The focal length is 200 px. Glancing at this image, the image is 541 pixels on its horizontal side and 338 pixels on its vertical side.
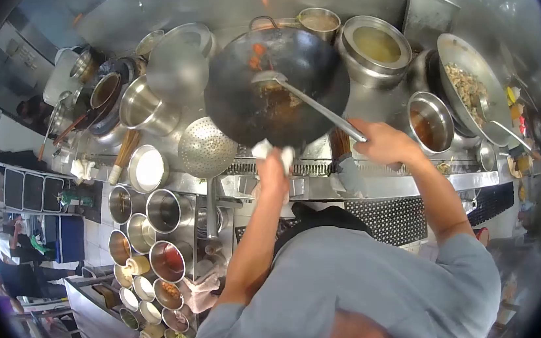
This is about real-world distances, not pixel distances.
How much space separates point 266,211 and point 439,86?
873 millimetres

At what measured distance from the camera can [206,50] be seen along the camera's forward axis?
76.0 cm

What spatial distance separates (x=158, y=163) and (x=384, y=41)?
1.168 metres

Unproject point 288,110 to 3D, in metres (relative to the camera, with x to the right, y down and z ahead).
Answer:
(0.059, -0.192, 0.641)

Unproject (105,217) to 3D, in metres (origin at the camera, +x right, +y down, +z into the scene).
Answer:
(-1.708, 0.547, 1.531)

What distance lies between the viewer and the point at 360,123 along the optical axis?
0.351 m

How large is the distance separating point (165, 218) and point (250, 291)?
0.496 metres

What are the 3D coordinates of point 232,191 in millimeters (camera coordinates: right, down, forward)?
(-133, 80, 694)

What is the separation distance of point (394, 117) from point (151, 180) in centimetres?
97.8

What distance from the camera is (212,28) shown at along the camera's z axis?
3.129ft

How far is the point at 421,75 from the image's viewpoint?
654 millimetres

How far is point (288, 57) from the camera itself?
60.9cm

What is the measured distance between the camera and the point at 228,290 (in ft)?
1.078

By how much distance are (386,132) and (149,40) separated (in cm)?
117.0

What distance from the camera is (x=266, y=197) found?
413mm

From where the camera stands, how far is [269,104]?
644 millimetres

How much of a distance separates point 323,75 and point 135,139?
83.3 cm

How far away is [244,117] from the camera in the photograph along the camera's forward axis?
2.004ft
